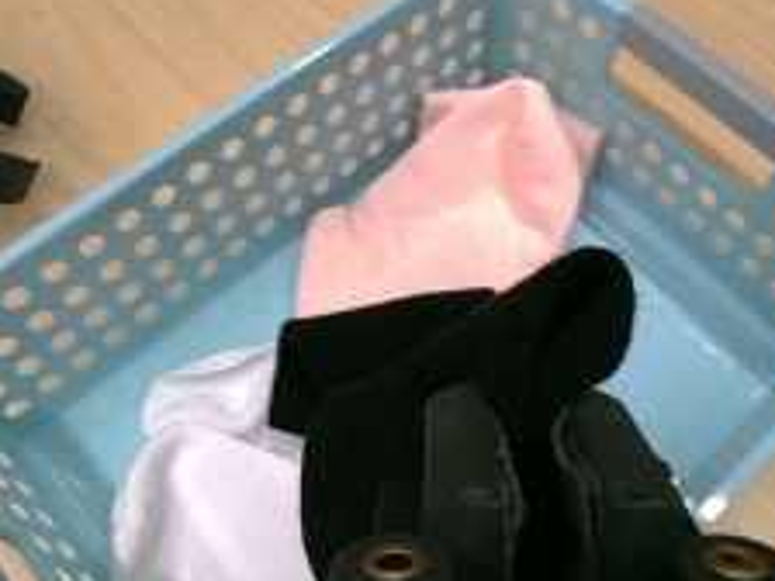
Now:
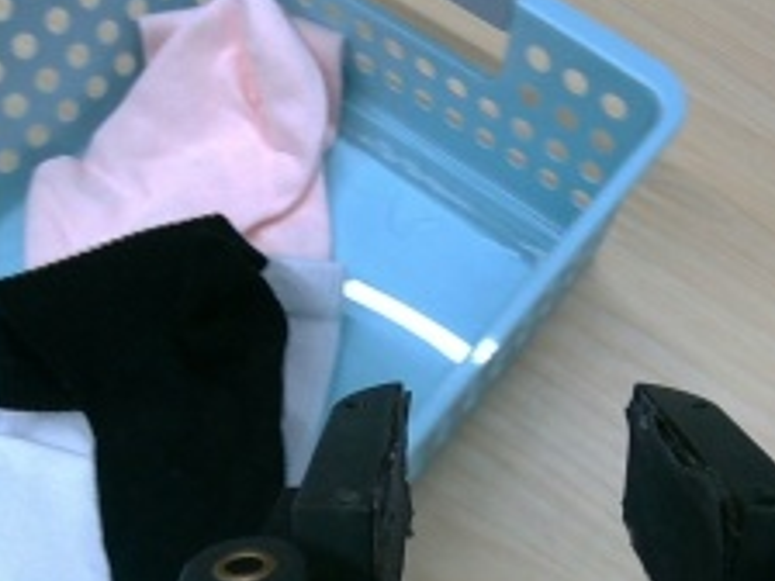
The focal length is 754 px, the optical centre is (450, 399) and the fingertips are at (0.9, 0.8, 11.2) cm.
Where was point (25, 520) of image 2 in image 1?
[284, 531]
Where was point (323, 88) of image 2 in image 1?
[578, 176]
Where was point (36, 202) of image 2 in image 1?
[312, 244]
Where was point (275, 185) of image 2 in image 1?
[519, 256]
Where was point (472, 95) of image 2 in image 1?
[721, 206]
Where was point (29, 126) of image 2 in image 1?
[318, 178]
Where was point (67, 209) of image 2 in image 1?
[338, 254]
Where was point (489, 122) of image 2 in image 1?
[731, 232]
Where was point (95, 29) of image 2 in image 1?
[389, 101]
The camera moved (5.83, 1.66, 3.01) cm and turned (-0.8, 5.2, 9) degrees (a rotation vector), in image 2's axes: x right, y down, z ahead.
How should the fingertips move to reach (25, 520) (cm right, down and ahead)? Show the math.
Same point in image 1: (284, 531)
Lens distortion: small
Without the rotation = (284, 531) rotated by (0.8, -5.2, -9) degrees = (234, 553)
Parallax in x = 234 − 25 = 209 px
Pixels from centre = 234 − 450 = -216 px
Depth = (focal length × move right − pixels from centre × move ahead) ÷ parallax = (754 × 5.83 − (-216) × 3.01) ÷ 209 = (4395.82 − (-650.16)) ÷ 209 = 5045.98 ÷ 209 = 24.1 cm
Right of the camera = (x − centre x) × depth ÷ focal length = (25 − 450) × 24.1 ÷ 754 = -13.6 cm
Down from the camera = (y − centre y) × depth ÷ focal length = (520 − 399) × 24.1 ÷ 754 = 3.9 cm
From the fingertips = (right, down, depth) − fingertips = (-13.6, 3.9, 24.1) − (0.9, 0.8, 11.2) = (-14.5, 3.1, 12.9) cm
Would closing now pinch that exact spot? no
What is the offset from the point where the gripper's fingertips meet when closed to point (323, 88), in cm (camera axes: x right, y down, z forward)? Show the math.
Same point in image 1: (578, 176)
Lens distortion: small
Without the rotation = (578, 176) rotated by (0.8, -5.2, -9) degrees = (472, 155)
Parallax in x = 472 − 323 = 149 px
Pixels from centre = 472 − 450 = 22 px
Depth = (focal length × move right − pixels from centre × move ahead) ÷ parallax = (754 × 5.83 − 22 × 3.01) ÷ 149 = (4395.82 − 66.22) ÷ 149 = 4329.6 ÷ 149 = 29.1 cm
Right of the camera = (x − centre x) × depth ÷ focal length = (323 − 450) × 29.1 ÷ 754 = -4.9 cm
Down from the camera = (y − centre y) × depth ÷ focal length = (88 − 399) × 29.1 ÷ 754 = -12.0 cm
From the fingertips = (right, down, depth) − fingertips = (-4.9, -12.0, 29.1) − (0.9, 0.8, 11.2) = (-5.8, -12.8, 17.9) cm
Would closing now pinch that exact spot? no
